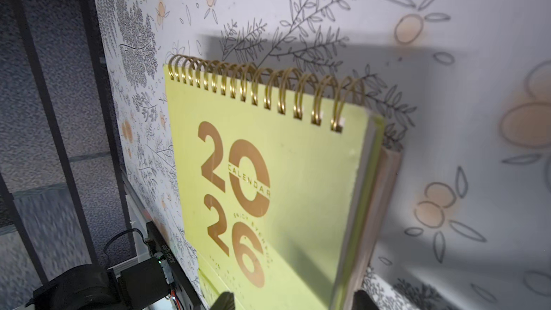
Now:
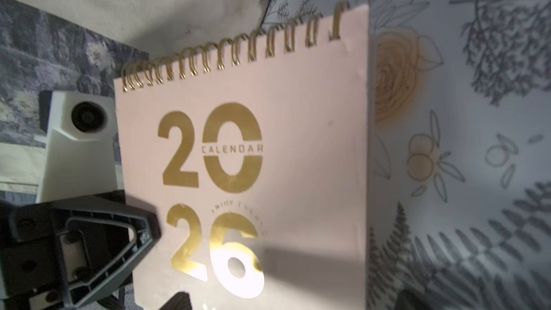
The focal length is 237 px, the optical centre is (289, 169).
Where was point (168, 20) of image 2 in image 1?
out of view
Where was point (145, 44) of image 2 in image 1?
out of view
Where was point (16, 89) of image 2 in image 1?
out of view
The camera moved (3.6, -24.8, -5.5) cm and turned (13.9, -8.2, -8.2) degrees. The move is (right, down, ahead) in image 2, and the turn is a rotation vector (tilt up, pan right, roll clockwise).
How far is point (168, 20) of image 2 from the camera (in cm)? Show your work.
In image 1: out of view, so can't triangulate
Depth ≈ 21.8 cm
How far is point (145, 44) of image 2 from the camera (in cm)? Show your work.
In image 1: out of view, so can't triangulate
Depth ≈ 22.7 cm
